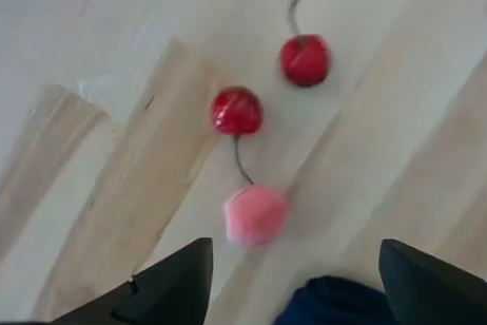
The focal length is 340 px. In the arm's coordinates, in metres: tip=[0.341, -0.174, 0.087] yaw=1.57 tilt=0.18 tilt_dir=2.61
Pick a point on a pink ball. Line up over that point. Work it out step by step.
Pink ball: pixel (255, 215)
Spot straight below the gripper: (270, 196)
Error right in the image: about -0.009 m
Error up in the image: about -0.010 m
Image right, in the arm's axes = (cos(yaw), sin(yaw)) = (cos(1.57), sin(1.57)) = (0.001, 1.000)
Image up, in the arm's axes = (-sin(yaw), cos(yaw)) = (-1.000, 0.001)
Move = error right * image right + error up * image up = -0.009 * (0.001, 1.000) + (-0.010) * (-1.000, 0.001) = (0.010, -0.009) m
Goal = tip + move = (0.341, -0.174) + (0.010, -0.009) = (0.351, -0.183) m
Distance to move = sqrt(0.010^2 + (-0.009)^2) = 0.013 m
Already lined up (within 0.02 m)? 0.013 < 0.02, so yes
